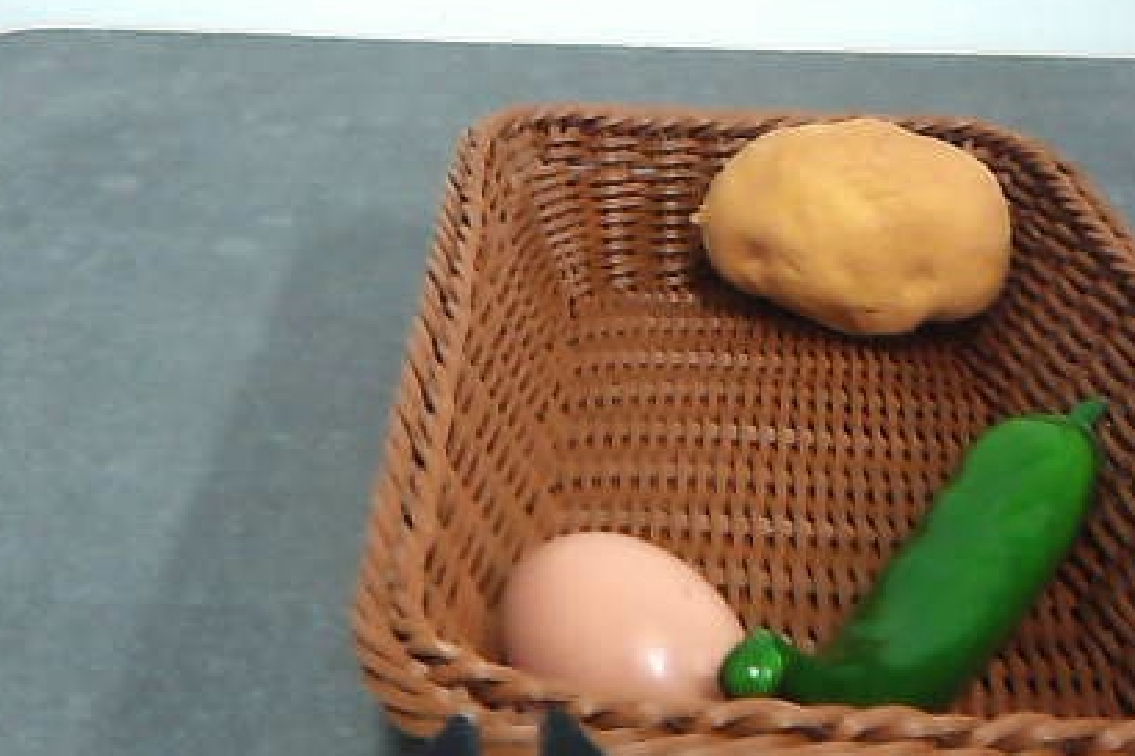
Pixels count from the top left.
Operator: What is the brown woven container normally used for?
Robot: It is normally used for holding or carrying things such as food.
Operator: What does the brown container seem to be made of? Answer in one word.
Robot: Wicker
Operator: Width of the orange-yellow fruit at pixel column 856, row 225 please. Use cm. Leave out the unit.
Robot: 6.6
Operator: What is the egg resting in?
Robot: The egg is resting in a brown woven basket.
